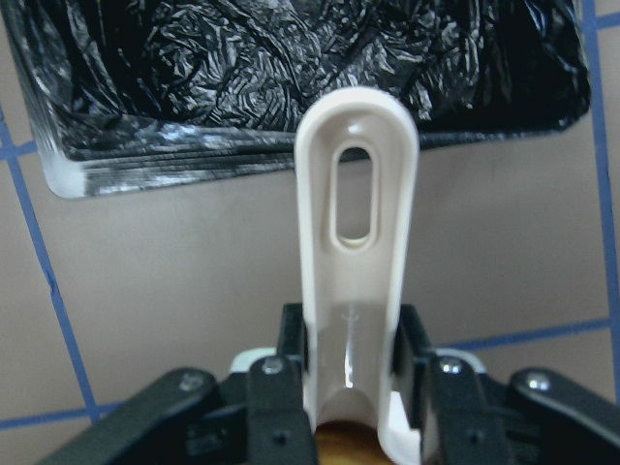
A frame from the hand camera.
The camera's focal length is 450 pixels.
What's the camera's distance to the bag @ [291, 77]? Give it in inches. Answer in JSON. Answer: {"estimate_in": 13.0}
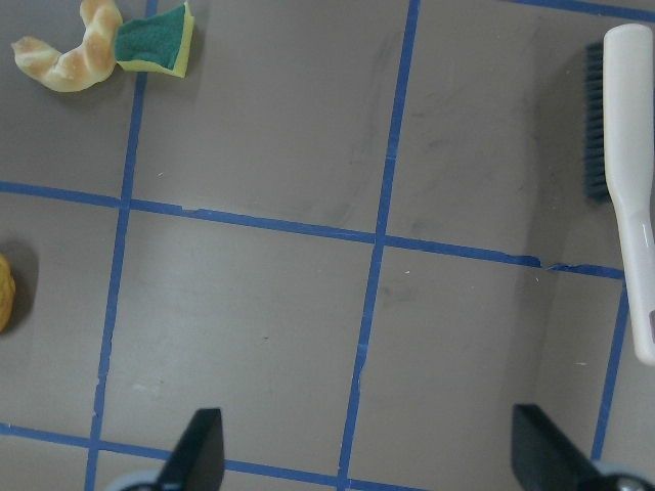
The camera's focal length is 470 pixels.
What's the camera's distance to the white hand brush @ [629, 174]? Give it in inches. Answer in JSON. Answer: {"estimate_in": 15.3}
